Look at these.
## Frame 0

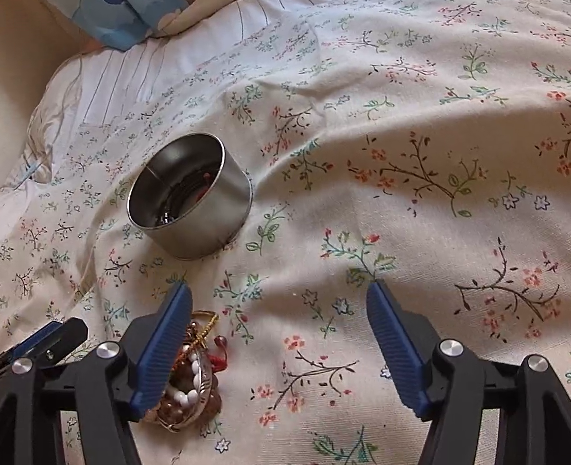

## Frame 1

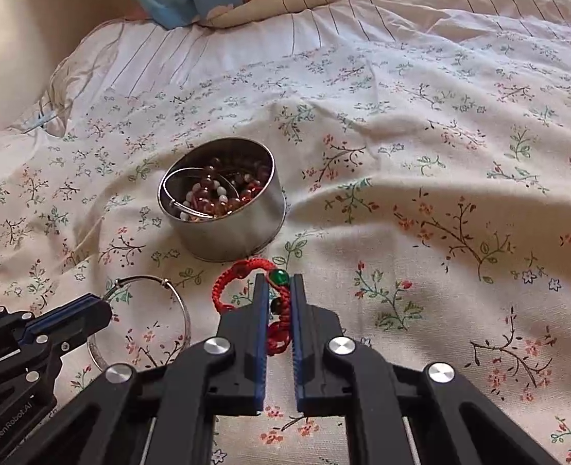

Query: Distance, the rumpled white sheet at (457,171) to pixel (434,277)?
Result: Around 3.3 inches.
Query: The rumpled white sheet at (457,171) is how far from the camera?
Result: Around 7.9 inches.
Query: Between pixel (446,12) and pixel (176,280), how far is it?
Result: Around 24.8 inches.
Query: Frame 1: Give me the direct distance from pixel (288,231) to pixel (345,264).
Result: Around 2.3 inches.
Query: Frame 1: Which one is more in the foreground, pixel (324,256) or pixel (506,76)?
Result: Pixel (324,256).
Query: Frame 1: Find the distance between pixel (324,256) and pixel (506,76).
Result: Around 11.5 inches.
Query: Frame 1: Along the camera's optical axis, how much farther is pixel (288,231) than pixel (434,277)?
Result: Around 2.8 inches.
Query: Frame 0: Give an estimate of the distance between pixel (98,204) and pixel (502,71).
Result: Around 20.0 inches.
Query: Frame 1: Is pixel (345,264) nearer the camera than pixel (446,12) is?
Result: Yes.
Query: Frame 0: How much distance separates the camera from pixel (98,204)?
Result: Around 16.3 inches.
